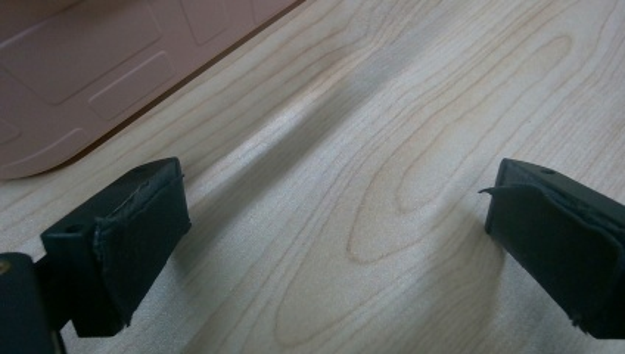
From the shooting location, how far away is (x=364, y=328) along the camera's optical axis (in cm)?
8.9

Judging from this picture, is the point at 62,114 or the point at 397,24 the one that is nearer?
the point at 62,114

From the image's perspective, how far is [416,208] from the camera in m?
0.101

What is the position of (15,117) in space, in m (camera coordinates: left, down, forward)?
(0.076, -0.015, 0.081)

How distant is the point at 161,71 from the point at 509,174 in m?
0.108

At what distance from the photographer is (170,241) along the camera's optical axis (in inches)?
3.07

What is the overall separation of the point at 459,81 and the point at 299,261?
8.9cm

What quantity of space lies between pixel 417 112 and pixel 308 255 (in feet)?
0.209

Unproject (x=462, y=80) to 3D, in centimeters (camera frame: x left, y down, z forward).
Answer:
(-5.7, -3.7, 12.1)

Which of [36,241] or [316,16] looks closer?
[36,241]

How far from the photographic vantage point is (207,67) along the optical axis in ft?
0.399

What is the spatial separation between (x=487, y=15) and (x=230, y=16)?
0.106m

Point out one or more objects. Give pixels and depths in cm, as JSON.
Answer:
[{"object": "bin", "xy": [89, 67], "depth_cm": 8.5}]

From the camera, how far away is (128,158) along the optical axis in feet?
0.352

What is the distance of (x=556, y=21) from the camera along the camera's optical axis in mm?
134

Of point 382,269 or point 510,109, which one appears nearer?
point 382,269

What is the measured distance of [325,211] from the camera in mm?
101

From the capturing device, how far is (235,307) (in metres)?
0.090
